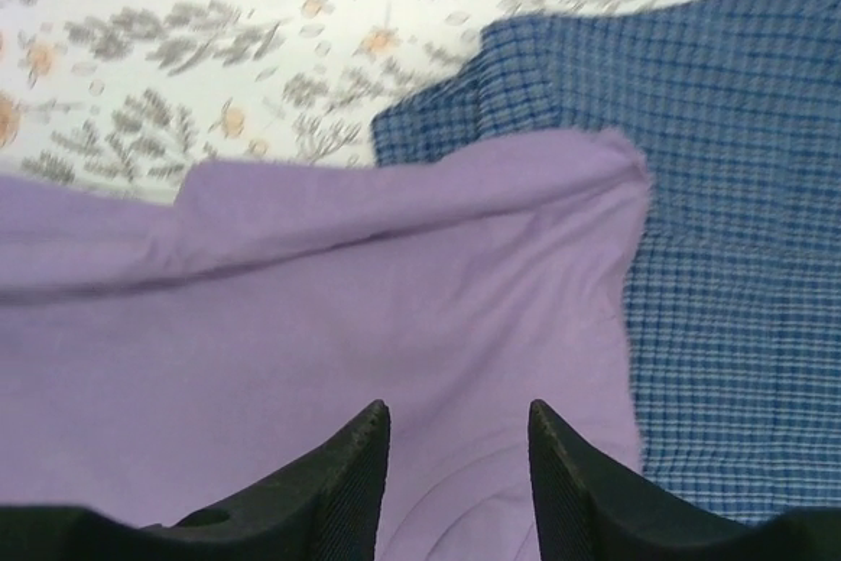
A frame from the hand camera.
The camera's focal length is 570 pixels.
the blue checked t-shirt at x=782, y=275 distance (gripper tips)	9.3 inches
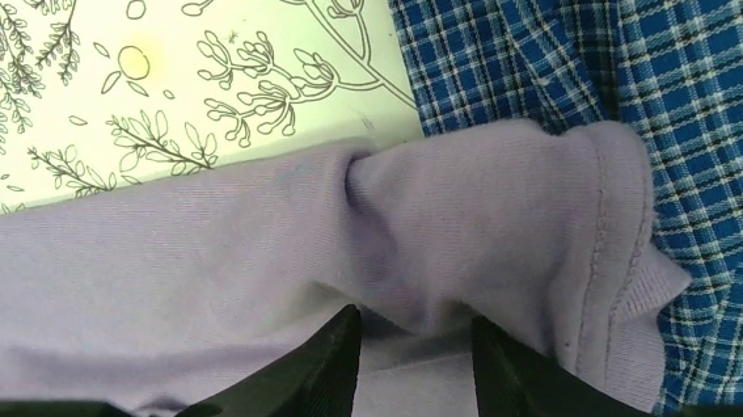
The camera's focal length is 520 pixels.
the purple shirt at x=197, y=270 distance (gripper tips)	2.7 inches
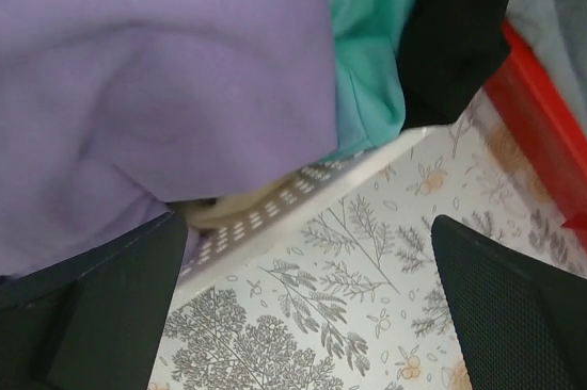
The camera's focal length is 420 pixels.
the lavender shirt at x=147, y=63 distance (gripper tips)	3.4 inches
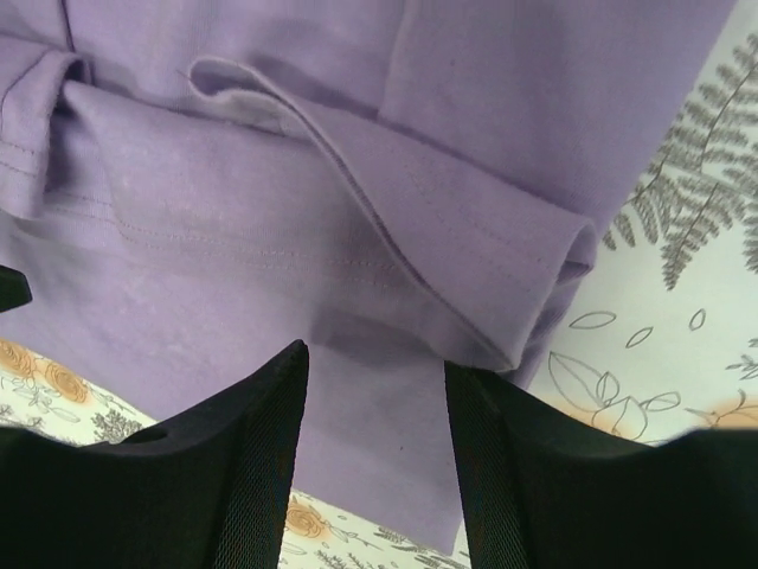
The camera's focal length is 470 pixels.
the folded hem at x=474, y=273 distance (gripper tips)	2.1 inches
